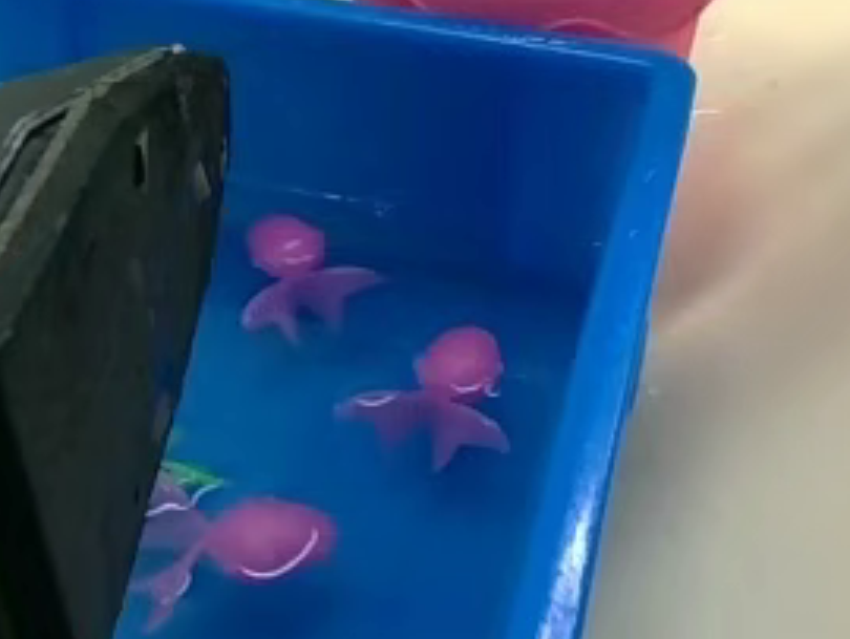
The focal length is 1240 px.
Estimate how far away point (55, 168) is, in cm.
6.7
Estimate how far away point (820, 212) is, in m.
0.38
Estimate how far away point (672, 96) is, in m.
0.28
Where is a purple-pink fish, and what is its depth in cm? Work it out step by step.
Pixel: (284, 250)
Edges: (264, 325), (322, 243)
Apparent span = √((322 − 264)² + (325 − 243)²) = 100 px
Actual span ≈ 2.6 cm
Depth = focal length × actual span / apparent span = 1240 × 2.6 / 100 = 32.2 cm
